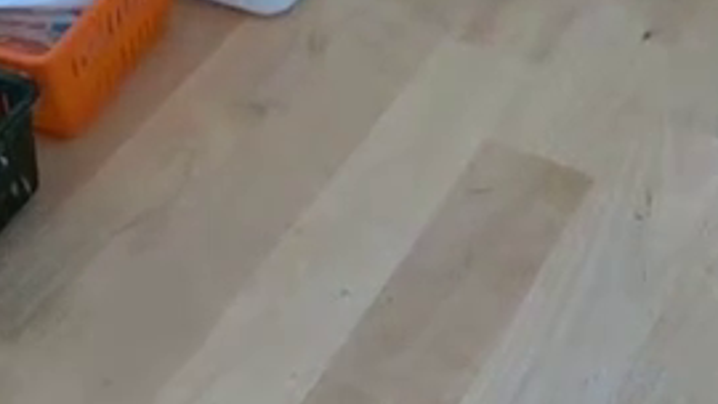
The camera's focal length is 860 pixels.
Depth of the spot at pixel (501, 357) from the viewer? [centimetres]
31.0cm.
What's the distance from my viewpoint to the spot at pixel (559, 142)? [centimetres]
37.8cm.
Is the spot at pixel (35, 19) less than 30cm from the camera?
Nope.
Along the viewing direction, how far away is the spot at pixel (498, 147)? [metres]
0.377m.
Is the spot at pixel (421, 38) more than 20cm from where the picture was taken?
Yep.
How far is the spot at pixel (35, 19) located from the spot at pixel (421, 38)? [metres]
0.178m.
